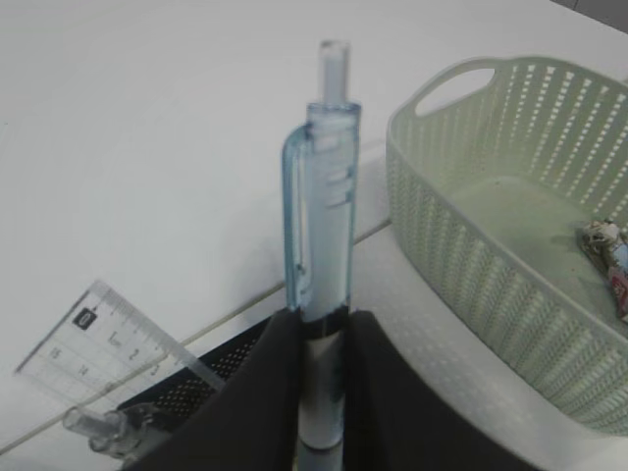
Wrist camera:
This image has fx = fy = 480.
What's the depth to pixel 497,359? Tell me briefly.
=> Around 27.4 cm.
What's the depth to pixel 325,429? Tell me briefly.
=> Around 11.6 cm.
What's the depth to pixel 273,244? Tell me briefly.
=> Around 33.3 cm.
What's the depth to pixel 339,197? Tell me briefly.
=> Around 9.7 cm.
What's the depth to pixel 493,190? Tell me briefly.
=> Around 36.0 cm.
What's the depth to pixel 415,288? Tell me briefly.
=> Around 30.6 cm.
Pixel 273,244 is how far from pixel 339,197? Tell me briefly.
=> Around 23.9 cm, point to point.
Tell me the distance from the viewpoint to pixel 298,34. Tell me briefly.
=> 52.4 cm, roughly.
